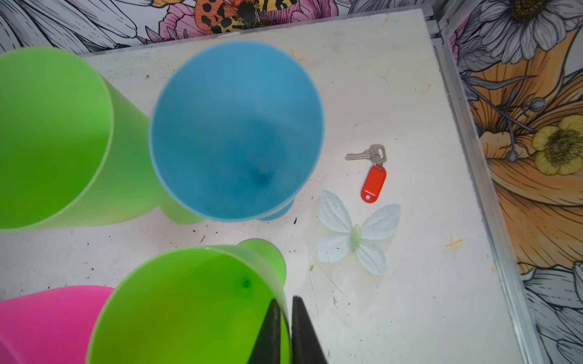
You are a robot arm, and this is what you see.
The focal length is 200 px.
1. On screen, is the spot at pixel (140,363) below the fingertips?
Yes.
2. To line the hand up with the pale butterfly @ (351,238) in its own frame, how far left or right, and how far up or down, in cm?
Shift 7.9 cm to the right and 7.4 cm down.
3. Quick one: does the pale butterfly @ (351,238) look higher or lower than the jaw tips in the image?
The pale butterfly @ (351,238) is higher in the image.
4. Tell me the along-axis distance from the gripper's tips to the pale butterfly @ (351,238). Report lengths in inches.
5.5 in or so.
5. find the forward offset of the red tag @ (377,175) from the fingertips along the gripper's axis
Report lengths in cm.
18.1 cm more.
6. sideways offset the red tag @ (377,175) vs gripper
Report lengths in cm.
About 11.5 cm to the right, I think.
